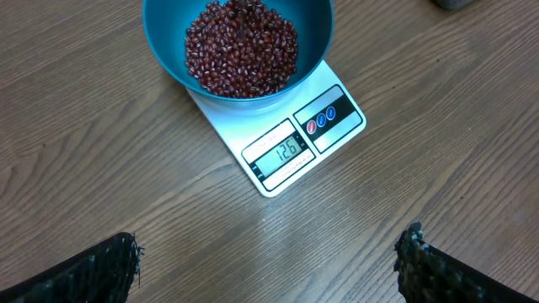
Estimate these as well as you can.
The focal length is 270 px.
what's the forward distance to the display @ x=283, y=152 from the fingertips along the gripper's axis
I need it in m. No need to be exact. The display @ x=283, y=152: 0.20 m.
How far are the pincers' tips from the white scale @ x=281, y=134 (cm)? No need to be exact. 22 cm.
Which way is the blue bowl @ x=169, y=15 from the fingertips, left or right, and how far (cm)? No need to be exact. For the blue bowl @ x=169, y=15: 10 cm to the left.
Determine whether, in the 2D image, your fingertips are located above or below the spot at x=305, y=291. In the 2D image, the fingertips are above the spot at x=305, y=291.
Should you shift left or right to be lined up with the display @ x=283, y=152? Easy: right.
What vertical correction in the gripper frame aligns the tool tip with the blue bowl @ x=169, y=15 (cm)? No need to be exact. The up/down offset of the blue bowl @ x=169, y=15 from the tool axis, in the gripper frame, is 8 cm up.
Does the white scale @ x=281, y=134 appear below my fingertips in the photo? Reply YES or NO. NO.
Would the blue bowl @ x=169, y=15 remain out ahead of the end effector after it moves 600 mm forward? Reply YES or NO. NO
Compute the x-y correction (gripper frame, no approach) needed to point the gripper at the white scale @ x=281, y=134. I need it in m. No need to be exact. To center the white scale @ x=281, y=134 on the tool axis, the gripper moves 0.01 m to the right and 0.04 m down.
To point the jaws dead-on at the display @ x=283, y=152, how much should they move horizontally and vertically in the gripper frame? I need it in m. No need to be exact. Aligning the claw with the display @ x=283, y=152 in gripper coordinates takes 0.01 m to the right and 0.06 m down.
